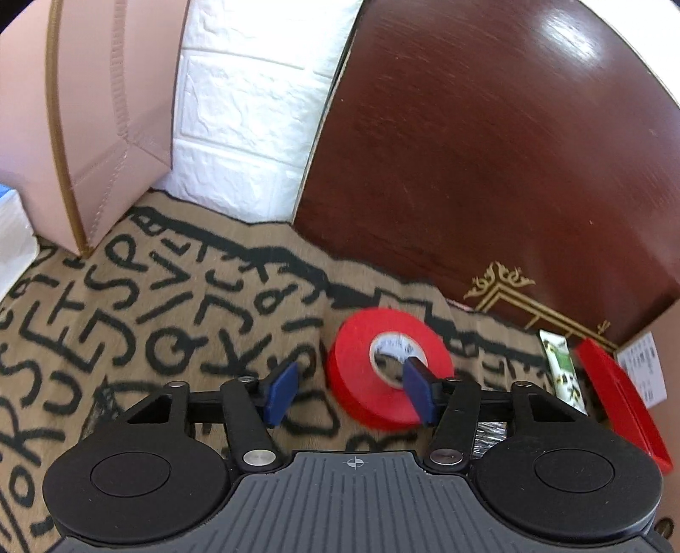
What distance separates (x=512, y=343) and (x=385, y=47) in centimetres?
24.0

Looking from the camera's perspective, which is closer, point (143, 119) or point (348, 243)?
point (143, 119)

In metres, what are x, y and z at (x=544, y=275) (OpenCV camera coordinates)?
(0.164, -0.012, 0.238)

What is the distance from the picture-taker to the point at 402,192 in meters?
0.215

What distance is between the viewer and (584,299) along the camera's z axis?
244mm

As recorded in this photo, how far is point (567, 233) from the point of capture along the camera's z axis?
0.206 metres

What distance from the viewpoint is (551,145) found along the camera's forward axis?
16.5cm

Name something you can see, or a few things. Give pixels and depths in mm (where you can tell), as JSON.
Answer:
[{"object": "tape", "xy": [389, 366], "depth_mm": 174}, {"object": "lettered cloth", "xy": [127, 340], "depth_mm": 139}, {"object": "pink bag", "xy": [85, 128]}]

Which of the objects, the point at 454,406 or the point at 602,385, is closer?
the point at 454,406

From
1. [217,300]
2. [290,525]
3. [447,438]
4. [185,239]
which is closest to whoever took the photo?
[290,525]

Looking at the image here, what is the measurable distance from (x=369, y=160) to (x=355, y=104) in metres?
0.040

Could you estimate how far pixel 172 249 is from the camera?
0.619 ft

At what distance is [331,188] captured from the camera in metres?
0.222

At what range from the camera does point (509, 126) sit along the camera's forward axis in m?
0.166

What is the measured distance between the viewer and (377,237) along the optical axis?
24.5cm

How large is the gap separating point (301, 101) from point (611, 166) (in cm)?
22.8

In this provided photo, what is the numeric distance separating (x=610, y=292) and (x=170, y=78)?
416 mm

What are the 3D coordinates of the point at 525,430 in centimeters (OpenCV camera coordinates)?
(4.2, 3.4, 6.4)
